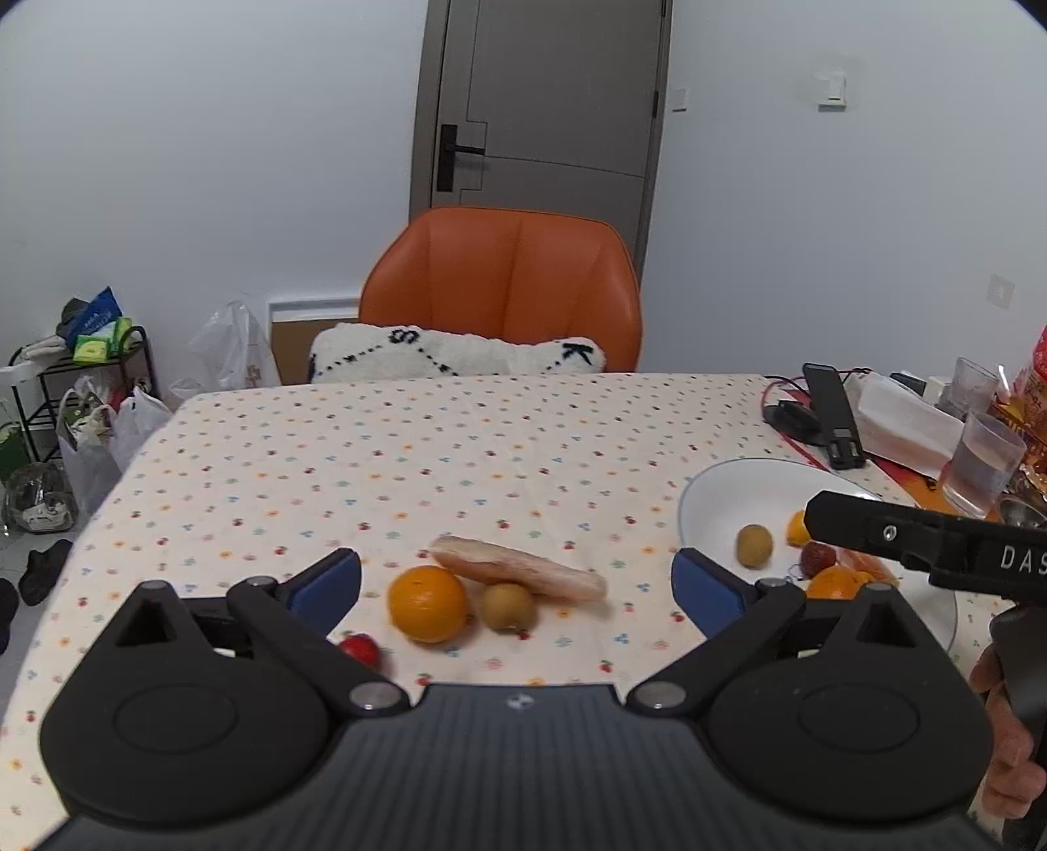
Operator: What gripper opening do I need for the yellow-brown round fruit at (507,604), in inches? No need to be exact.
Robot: Probably around 1 inch.
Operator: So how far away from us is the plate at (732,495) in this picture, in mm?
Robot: It's 314 millimetres away.
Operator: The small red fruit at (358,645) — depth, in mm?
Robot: Close to 193 millimetres.
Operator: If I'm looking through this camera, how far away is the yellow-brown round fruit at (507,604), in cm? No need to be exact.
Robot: I'd estimate 23 centimetres.
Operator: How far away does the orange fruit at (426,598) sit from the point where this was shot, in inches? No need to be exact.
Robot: Close to 8 inches.
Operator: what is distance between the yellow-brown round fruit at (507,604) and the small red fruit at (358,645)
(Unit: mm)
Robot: Approximately 75 millimetres.
